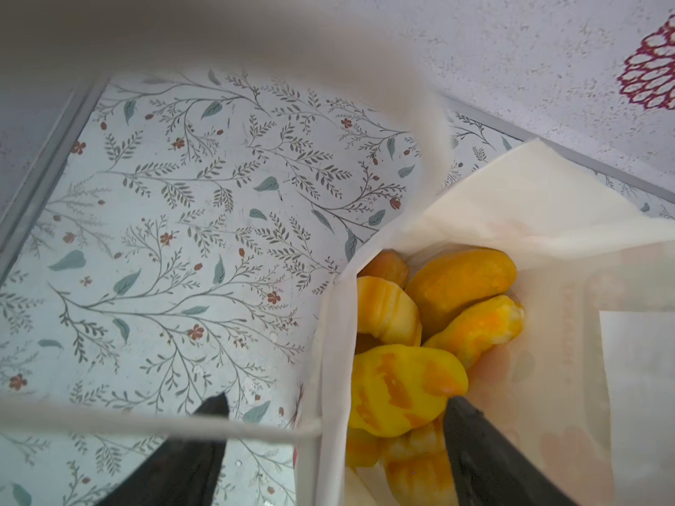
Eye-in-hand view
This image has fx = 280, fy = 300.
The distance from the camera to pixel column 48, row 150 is 359 mm.
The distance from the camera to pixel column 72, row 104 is 367 mm.
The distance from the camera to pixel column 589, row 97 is 426 mm.
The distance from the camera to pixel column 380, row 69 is 439 mm.
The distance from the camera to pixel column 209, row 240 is 336 mm.
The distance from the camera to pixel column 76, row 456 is 273 mm.
